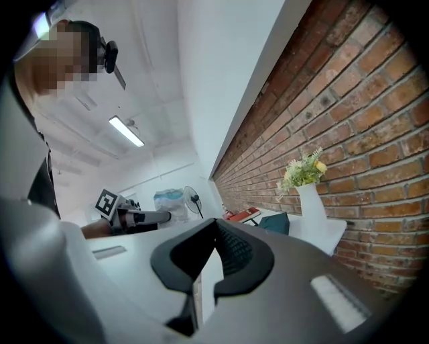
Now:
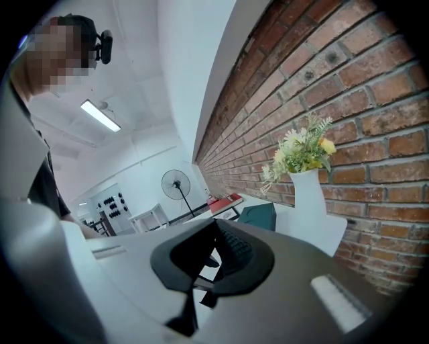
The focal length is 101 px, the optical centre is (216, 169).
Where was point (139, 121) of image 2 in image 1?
[160, 139]
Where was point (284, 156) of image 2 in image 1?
[290, 175]
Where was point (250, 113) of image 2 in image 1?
[266, 141]
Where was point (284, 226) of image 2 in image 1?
[297, 232]
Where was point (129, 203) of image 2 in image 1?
hidden
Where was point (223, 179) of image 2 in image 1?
[241, 195]
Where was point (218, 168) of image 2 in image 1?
[236, 184]
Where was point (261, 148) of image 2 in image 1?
[276, 168]
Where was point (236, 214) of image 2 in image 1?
[254, 224]
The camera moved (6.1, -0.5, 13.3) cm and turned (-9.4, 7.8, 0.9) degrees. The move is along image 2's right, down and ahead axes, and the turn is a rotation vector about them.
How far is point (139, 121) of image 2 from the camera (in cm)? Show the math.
Same point in image 1: (160, 139)
Lens distortion: too large to triangulate
Estimated depth ≈ 237.8 cm
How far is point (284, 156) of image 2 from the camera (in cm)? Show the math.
Same point in image 1: (290, 175)
Lens distortion: too large to triangulate
Estimated depth ≈ 19.1 cm
